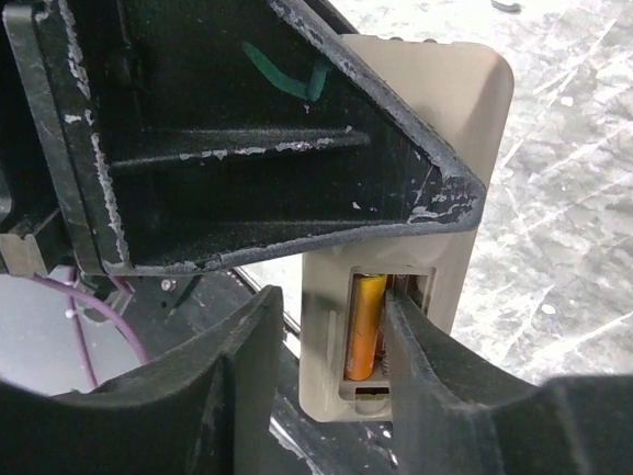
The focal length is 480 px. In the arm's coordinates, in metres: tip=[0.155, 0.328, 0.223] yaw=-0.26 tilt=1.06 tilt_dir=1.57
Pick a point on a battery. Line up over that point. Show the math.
Battery: at (368, 283)
Spot straight below the gripper: (330, 294)
Gap right in the picture ≈ 0.018 m
Gap up in the picture ≈ 0.003 m
Picture right, in the arm's axes = (cos(yaw), sin(yaw)) = (cos(-0.26), sin(-0.26)) = (0.966, -0.257)
Picture up, in the arm's axes = (-sin(yaw), cos(yaw)) = (0.257, 0.966)
Move = gap right × picture right + gap up × picture up = 0.018 × (0.966, -0.257) + 0.003 × (0.257, 0.966) = (0.018, -0.002) m
Target = tip + move = (0.155, 0.328) + (0.018, -0.002) = (0.173, 0.326) m
Length of the move = √(0.018² + (-0.002)²) = 0.018 m
Lined up to begin with (within 0.02 m)? 0.018 < 0.02, so yes
